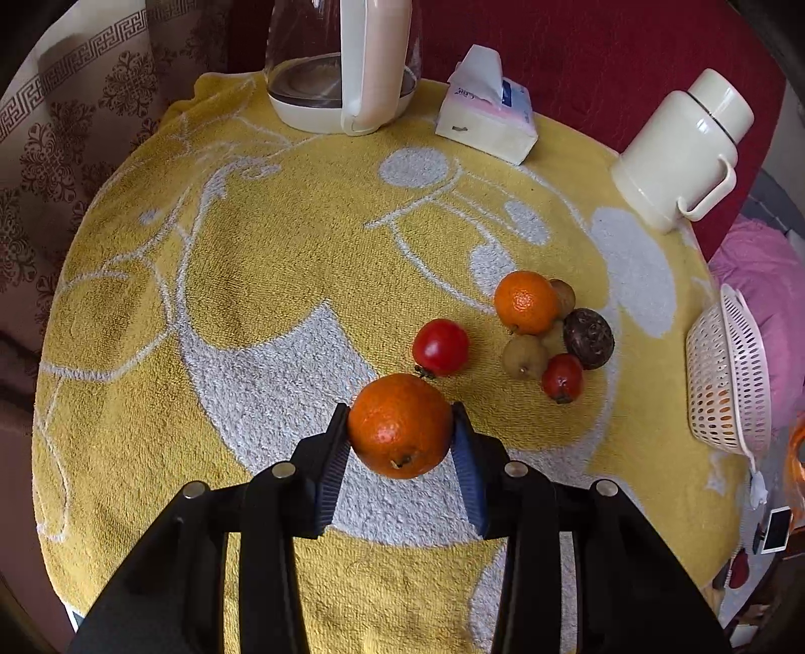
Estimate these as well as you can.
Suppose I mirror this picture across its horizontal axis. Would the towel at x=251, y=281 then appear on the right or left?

Left

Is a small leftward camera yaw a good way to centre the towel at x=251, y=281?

Yes

